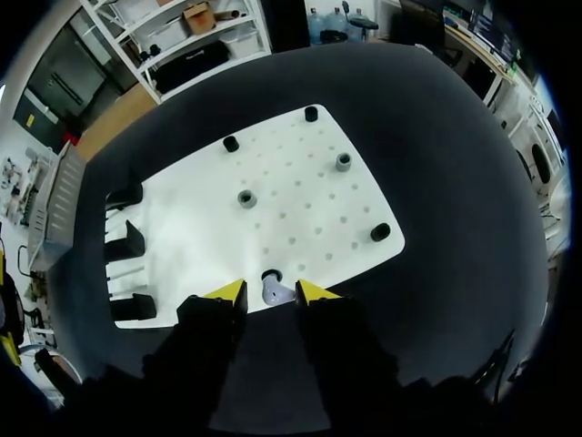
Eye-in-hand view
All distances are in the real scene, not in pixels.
> Point (x=343, y=200) is how far from point (x=182, y=228)?
Point (x=182, y=228) and point (x=343, y=200) sit about 5.3 inches from each other.
> Please identify which of point (x=182, y=228) and point (x=305, y=83) is nearest the camera.
In the depth comparison of point (x=182, y=228) and point (x=305, y=83), the closer one is point (x=182, y=228).
> does point (x=356, y=74) sit further than 20 inches away from the lens
Write 1 for yes and 0 for no.
0
> Tell me how far into the scene point (x=158, y=87) sits, measured from the camera.
Looking through the camera, point (x=158, y=87) is about 49.4 inches away.
> What's the 3D distance point (x=356, y=74) to point (x=158, y=87)?
Between point (x=356, y=74) and point (x=158, y=87), the distance is 74.5 inches.
> Point (x=235, y=77) vs point (x=309, y=108): how much deeper into the scene is the first?
Relative to point (x=309, y=108), point (x=235, y=77) is further back by 2.8 inches.
> Is point (x=343, y=200) in excess of 12 inches from the lens? Write 1 for yes and 0 for no.
0
